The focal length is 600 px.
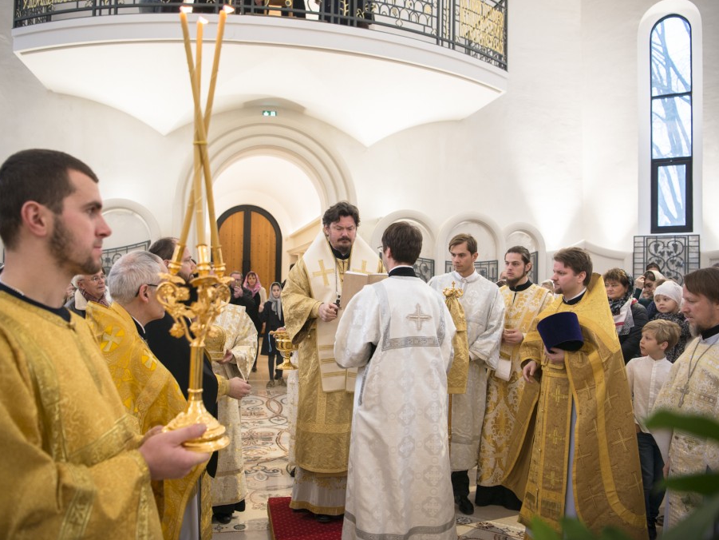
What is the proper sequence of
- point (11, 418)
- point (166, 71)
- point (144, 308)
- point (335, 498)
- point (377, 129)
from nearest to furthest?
point (11, 418)
point (144, 308)
point (335, 498)
point (166, 71)
point (377, 129)

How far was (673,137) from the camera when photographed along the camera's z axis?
37.7 ft

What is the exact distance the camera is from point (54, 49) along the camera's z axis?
7731 millimetres

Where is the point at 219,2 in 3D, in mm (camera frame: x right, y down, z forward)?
(-1907, -3625, 8176)

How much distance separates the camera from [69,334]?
5.24 ft

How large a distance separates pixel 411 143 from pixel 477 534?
7.52m

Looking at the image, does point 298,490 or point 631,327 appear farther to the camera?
point 631,327

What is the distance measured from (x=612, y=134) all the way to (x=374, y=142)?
15.8ft

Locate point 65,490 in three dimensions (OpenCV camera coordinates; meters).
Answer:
(-0.68, 0.51, 1.39)

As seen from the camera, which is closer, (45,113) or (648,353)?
(648,353)

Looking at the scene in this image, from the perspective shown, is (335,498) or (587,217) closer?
(335,498)

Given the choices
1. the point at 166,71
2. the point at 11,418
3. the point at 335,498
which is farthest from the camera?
the point at 166,71

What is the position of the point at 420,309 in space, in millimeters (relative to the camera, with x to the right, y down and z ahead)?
(337, 219, 3336)

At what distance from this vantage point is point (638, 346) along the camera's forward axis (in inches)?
193

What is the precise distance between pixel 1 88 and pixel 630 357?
29.4ft

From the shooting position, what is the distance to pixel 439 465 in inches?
127

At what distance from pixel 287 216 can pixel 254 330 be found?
13.4 m

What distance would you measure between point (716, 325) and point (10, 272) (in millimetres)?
3047

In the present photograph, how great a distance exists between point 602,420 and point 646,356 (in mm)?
1129

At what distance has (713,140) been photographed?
10.9m

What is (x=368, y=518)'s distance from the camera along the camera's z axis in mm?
3114

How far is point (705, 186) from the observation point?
11.0 meters

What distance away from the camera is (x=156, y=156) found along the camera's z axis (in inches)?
365
